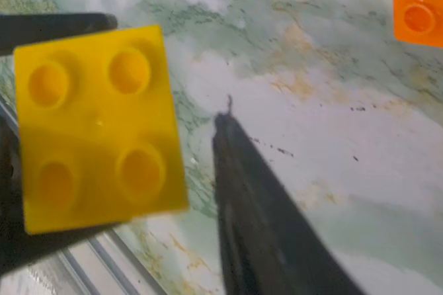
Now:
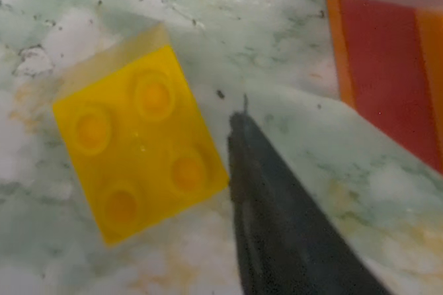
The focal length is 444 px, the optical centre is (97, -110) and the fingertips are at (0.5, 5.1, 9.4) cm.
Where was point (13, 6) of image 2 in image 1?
out of view
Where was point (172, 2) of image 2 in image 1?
out of view
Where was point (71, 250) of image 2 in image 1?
[242, 55]
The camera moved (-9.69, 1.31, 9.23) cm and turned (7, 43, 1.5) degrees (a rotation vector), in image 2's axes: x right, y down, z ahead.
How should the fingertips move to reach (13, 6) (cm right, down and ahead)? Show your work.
Same point in image 1: out of view, so can't triangulate
Depth ≈ 14.8 cm
Right of the camera ≈ -2.8 cm
Down from the camera ≈ 3.6 cm
Offset = (right, down, depth) - fingertips = (-2.8, 3.6, 14.8) - (0.5, 5.1, 9.4) = (-3.3, -1.5, 5.4) cm
Between the fingers? no
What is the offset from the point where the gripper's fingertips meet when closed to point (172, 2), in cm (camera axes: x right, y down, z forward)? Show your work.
Same point in image 1: out of view, so can't triangulate
Depth ≈ 14.4 cm
Right of the camera ≈ 2.4 cm
Down from the camera ≈ 3.4 cm
Offset = (right, down, depth) - fingertips = (2.4, 3.4, 14.4) - (0.5, 5.1, 9.4) = (1.9, -1.7, 5.0) cm
Between the fingers? no
